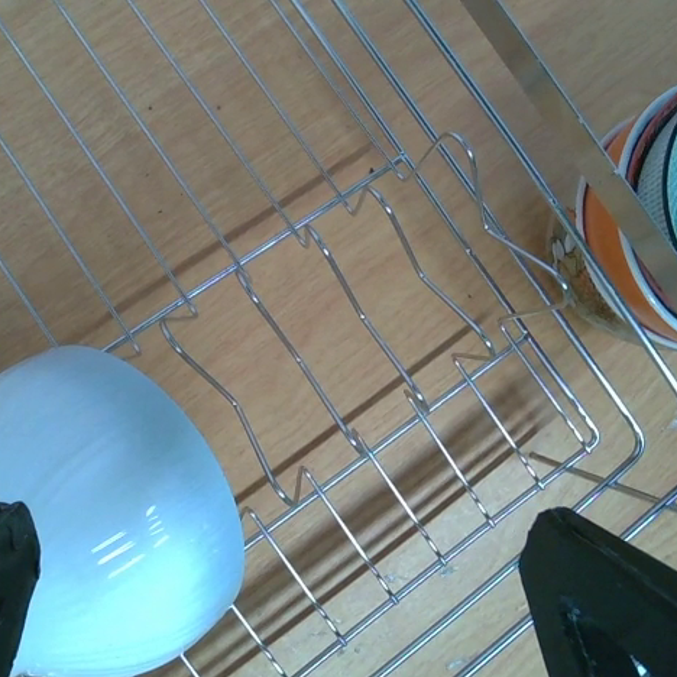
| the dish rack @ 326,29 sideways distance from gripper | 0.02 m right |
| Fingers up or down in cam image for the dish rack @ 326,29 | up |
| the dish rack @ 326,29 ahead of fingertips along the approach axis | 0.29 m |
